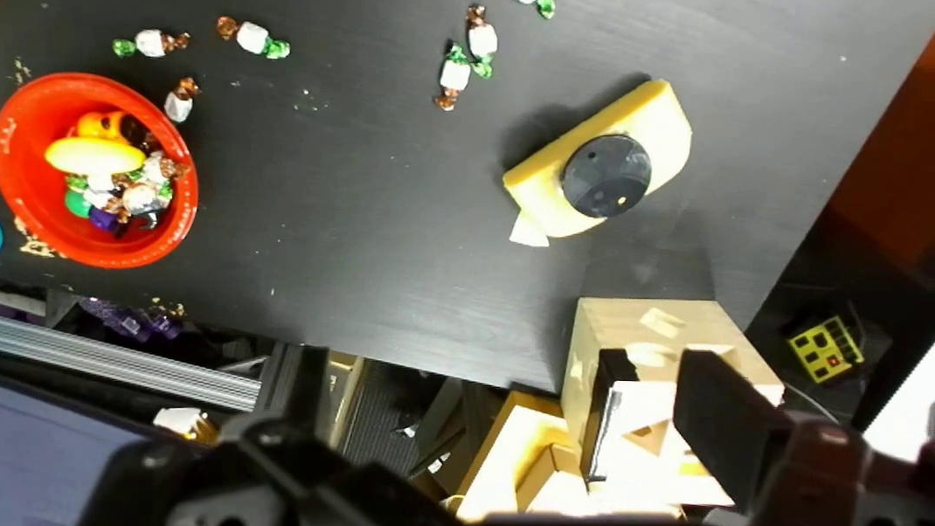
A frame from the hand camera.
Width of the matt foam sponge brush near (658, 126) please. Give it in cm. approx. 8.5 centimeters
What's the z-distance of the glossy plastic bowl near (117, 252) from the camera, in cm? approx. 59.0 centimeters
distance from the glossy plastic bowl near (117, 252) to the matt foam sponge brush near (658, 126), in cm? approx. 48.4 centimeters
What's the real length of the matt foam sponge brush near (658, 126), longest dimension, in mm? approx. 168 millimeters
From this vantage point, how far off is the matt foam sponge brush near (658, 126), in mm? approx. 524 millimeters
